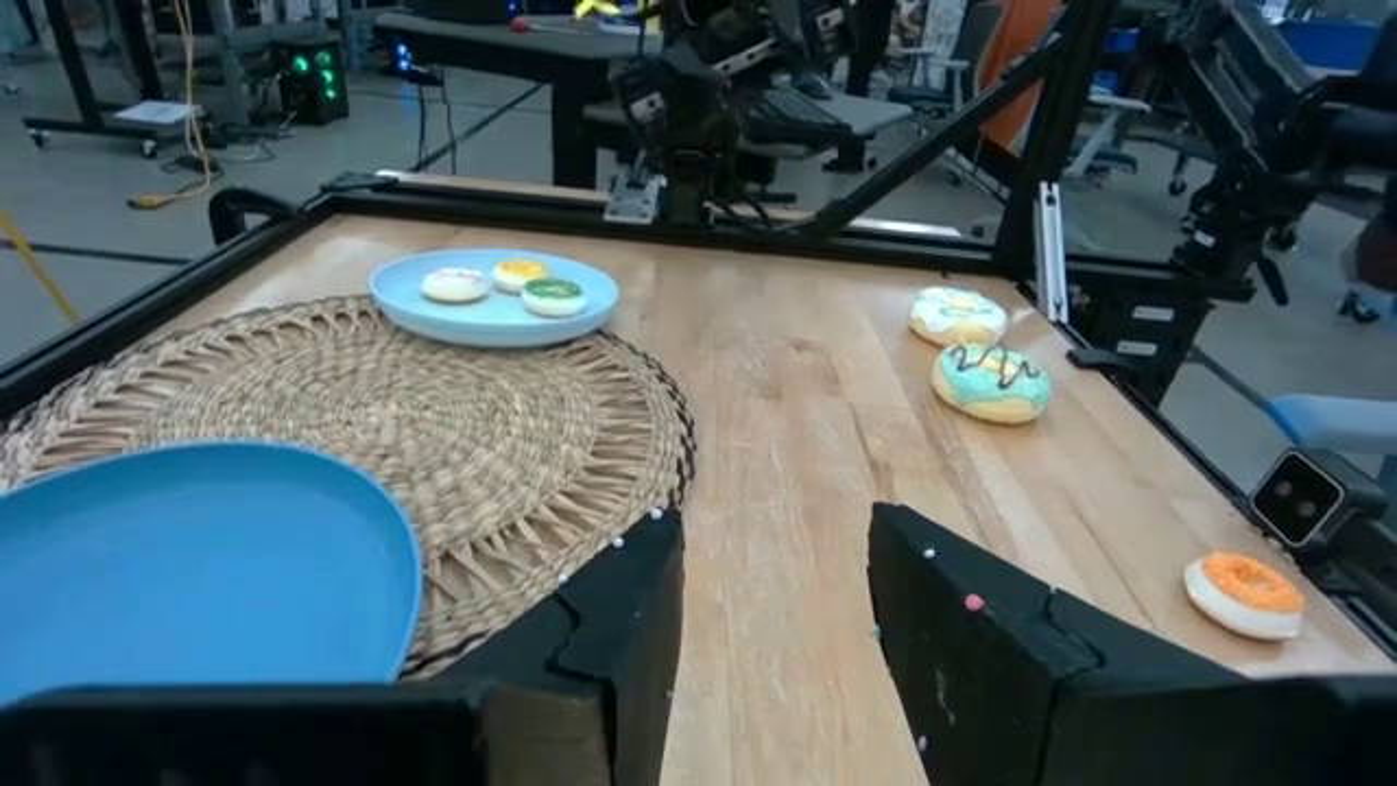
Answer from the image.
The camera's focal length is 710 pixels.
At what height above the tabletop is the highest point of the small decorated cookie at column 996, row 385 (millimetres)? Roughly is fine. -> 32
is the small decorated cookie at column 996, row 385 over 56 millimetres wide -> Yes
